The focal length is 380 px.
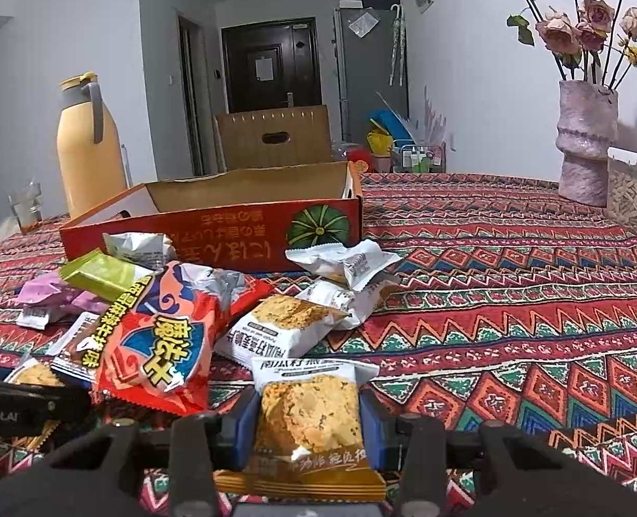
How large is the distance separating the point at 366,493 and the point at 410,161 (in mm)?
2094

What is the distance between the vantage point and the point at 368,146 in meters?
3.105

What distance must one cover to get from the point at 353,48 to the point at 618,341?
317.2cm

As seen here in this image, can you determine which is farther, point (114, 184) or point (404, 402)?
point (114, 184)

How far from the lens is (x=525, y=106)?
3.517 feet

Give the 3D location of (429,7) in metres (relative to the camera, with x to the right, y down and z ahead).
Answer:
(0.681, -1.578, 1.937)

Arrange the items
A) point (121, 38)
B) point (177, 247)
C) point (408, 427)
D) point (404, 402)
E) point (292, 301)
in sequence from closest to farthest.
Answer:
point (408, 427) → point (404, 402) → point (292, 301) → point (177, 247) → point (121, 38)

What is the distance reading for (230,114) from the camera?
127.4cm

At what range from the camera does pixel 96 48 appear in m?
2.360

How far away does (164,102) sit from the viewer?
291.9cm

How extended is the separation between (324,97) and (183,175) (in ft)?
7.411

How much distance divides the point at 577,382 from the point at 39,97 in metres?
3.737

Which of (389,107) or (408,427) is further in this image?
(389,107)

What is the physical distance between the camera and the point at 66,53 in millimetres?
2338

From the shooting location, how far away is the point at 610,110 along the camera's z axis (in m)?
0.523

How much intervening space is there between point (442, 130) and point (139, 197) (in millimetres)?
1936

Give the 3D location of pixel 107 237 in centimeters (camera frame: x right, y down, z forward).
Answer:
(-18.6, -2.3, 30.5)

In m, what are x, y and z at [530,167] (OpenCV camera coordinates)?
(0.686, -0.316, 1.097)

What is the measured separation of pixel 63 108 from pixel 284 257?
2.151 ft

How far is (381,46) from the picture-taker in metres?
2.817

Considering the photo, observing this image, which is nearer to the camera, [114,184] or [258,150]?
[114,184]

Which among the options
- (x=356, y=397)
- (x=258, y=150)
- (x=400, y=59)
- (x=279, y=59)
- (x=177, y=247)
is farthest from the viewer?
(x=279, y=59)

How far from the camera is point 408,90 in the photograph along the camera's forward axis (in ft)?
9.487
